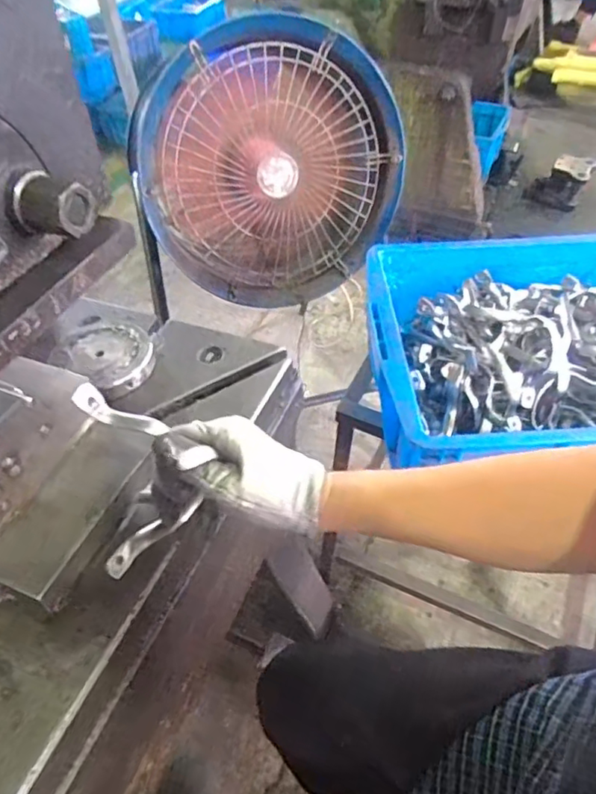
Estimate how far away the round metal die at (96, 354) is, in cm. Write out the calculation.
Endpoints: (49, 358), (155, 358)
Real size: about 9.9 cm
Size in the image = 155 - 49 = 106 px
Focal length: about 560 px
Distance = focal length * real size / size in the image = 560 * 9.9 / 106 = 52.3 cm
